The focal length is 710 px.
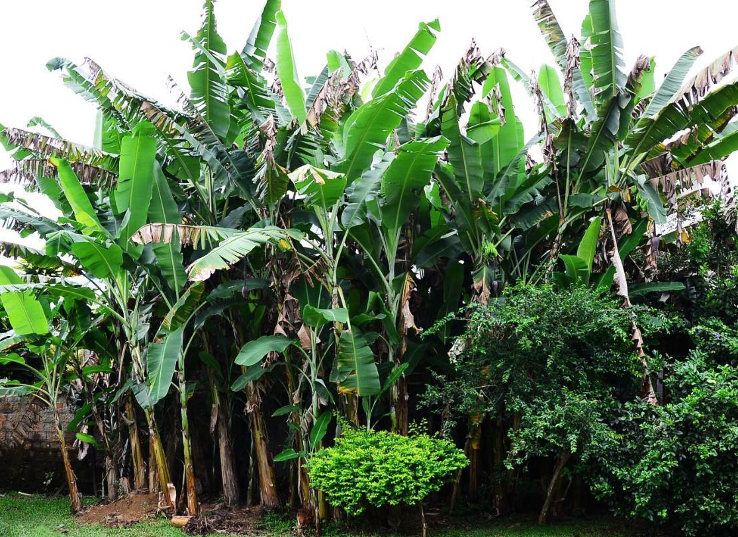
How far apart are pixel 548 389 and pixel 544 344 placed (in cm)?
41

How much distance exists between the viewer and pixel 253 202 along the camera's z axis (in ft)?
23.8

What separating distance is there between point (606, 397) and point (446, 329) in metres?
1.82

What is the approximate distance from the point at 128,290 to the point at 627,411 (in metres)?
5.07

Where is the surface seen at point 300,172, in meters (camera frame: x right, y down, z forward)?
(-0.60, -0.83, 6.20)

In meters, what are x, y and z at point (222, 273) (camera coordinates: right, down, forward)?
(-1.58, 0.05, 7.68)

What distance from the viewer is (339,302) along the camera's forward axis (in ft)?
23.0

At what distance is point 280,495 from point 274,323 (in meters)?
2.11

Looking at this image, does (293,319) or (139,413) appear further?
(139,413)

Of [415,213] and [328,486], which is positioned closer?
[328,486]

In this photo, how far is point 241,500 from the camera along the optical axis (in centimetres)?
838

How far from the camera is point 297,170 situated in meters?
6.28

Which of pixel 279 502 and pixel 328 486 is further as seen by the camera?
pixel 279 502

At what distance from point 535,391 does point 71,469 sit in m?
5.46

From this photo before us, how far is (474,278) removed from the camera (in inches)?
283

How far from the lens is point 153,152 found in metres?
6.81

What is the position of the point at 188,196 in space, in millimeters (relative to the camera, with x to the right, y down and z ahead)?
(-2069, -834, 8202)

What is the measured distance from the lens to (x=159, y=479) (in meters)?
7.52

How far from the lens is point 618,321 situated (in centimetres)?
622

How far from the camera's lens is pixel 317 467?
21.1 ft

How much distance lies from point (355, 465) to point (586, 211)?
3.45 metres
